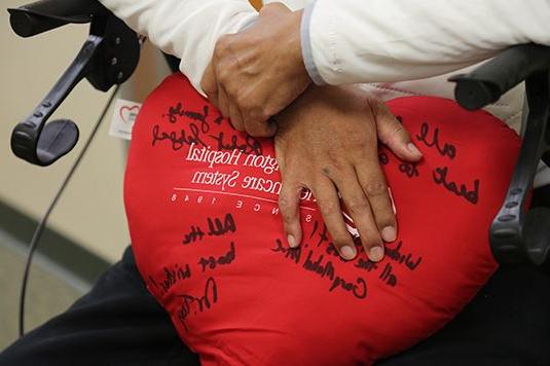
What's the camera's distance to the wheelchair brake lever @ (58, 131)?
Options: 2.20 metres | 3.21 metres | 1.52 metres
1.52 metres
